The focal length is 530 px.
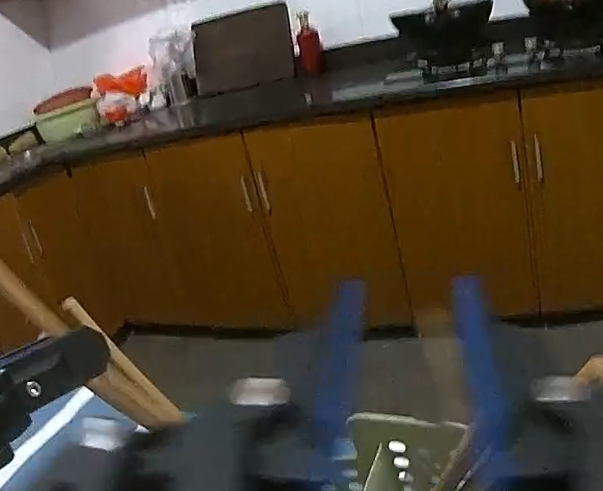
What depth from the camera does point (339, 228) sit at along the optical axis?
1496 mm

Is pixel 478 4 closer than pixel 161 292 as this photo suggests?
Yes

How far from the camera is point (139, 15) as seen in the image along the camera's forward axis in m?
2.054

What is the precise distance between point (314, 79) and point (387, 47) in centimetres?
28.9

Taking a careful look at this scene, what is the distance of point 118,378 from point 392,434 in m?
0.144

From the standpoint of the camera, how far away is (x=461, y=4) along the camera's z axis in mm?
1261

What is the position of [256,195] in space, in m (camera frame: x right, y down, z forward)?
(-0.132, -0.141, 1.535)

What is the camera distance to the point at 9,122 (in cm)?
212.5

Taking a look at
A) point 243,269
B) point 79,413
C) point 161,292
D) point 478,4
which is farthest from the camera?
point 161,292

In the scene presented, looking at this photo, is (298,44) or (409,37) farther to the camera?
(298,44)

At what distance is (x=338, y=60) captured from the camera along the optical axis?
1820mm

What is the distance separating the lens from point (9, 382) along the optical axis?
0.153 m

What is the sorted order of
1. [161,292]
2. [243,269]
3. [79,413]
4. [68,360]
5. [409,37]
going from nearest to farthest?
[68,360] < [79,413] < [409,37] < [243,269] < [161,292]

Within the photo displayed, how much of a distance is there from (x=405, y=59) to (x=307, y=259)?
72.9 centimetres

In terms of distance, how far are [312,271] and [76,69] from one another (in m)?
1.588

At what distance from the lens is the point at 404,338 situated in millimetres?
1619

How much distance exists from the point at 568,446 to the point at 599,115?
4.183 ft

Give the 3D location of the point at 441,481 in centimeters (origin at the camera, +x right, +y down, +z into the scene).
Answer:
(5.0, 9.5, 19.1)

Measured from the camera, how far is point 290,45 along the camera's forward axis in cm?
183.1

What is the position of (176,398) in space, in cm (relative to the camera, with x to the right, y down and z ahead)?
(-40.9, 48.9, 162.4)

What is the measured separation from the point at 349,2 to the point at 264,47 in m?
0.355

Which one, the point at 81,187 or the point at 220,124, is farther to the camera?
the point at 81,187

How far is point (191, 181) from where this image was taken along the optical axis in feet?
5.228
